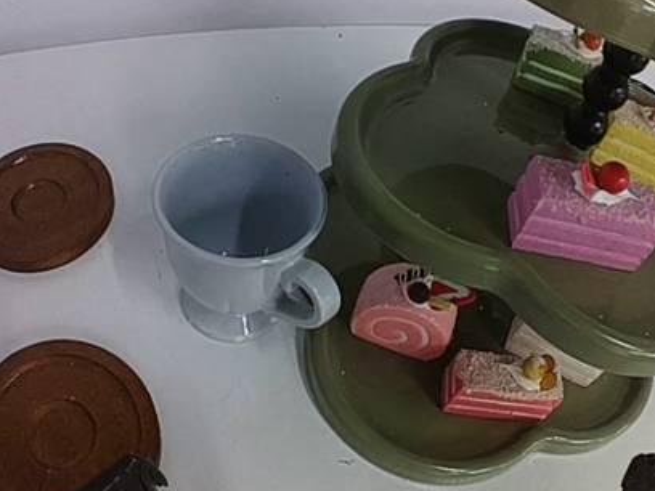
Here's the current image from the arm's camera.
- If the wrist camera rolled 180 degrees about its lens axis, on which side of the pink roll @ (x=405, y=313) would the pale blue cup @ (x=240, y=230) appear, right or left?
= right
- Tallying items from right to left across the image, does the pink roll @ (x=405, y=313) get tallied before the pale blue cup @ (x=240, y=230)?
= yes
